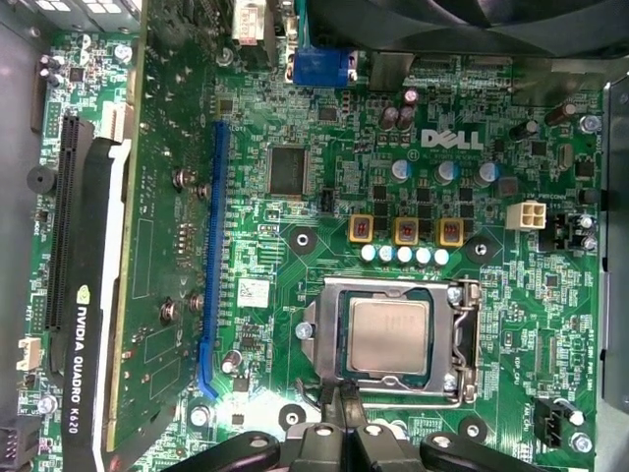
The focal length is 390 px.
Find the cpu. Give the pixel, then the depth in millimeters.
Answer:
(388, 336), 158 millimeters

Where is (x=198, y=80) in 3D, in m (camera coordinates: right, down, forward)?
(-0.041, -0.056, 0.134)

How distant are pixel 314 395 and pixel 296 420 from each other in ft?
0.044

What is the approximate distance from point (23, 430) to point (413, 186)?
0.622 ft

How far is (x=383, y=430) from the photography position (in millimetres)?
110

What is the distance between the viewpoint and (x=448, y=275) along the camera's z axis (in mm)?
162

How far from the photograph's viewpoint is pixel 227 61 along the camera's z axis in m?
0.169

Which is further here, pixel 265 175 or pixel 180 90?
pixel 265 175

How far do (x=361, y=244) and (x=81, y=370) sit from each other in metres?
0.108

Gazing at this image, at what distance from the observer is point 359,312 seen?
0.159 metres

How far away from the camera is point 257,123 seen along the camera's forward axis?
169mm

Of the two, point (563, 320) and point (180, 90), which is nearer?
point (180, 90)

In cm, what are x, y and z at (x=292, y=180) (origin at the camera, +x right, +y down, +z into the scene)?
(-1.0, -2.6, 16.7)

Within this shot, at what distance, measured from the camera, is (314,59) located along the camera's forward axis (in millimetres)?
148

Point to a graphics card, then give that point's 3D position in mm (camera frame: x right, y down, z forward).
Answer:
[85,294], at (-57, 13, 96)

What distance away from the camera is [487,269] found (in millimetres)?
162

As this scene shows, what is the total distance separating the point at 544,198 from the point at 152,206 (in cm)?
15.3

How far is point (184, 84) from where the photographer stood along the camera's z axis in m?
0.123
